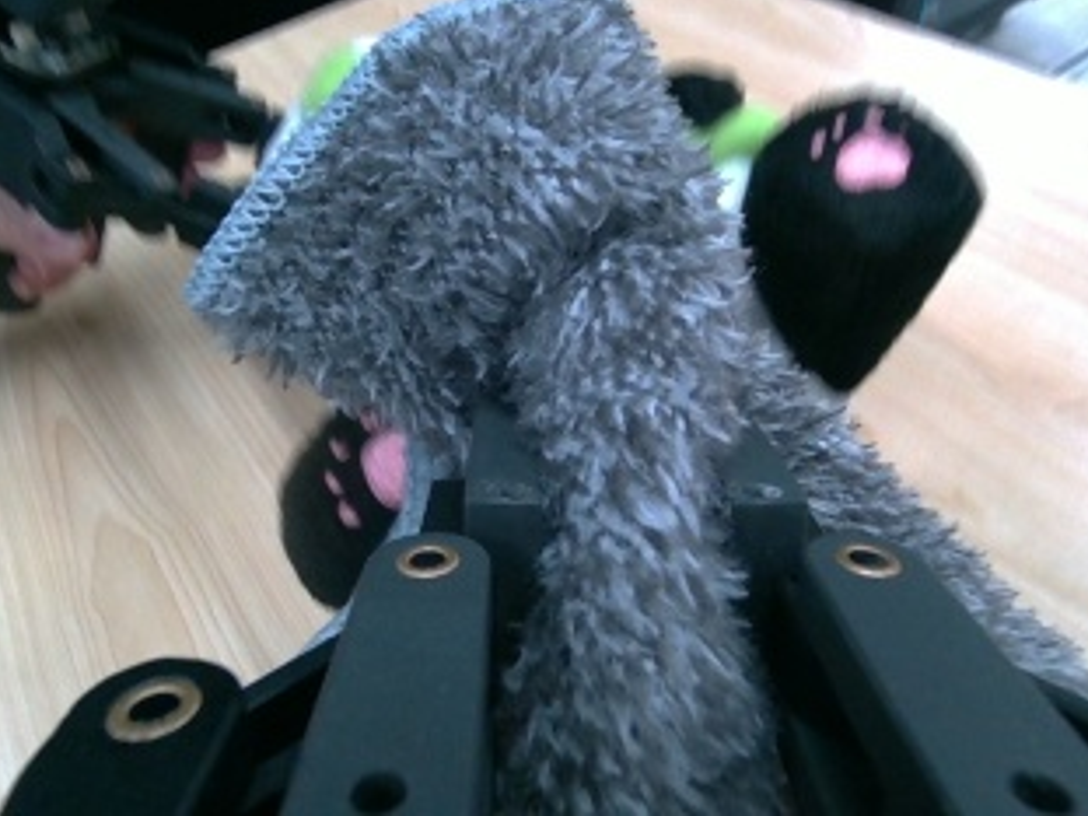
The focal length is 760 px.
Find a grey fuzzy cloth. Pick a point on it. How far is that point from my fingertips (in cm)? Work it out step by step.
Where the fingertips would meet: at (600, 453), depth ≈ 11.2 cm
Grey fuzzy cloth: at (474, 250), depth ≈ 9.4 cm
Ahead = object depth - fingertip depth = 9.4 - 11.2 = -1.8 cm
Right of the fingertips ≈ -1.7 cm
Down from the fingertips ≈ -2.6 cm
Distance = √(ahead² + right² + down²) = √((-1.8)² + (-1.7)² + (-2.6)²) = 3.6 cm
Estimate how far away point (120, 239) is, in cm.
37.5
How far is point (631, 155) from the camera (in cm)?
9.4
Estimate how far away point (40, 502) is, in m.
0.28
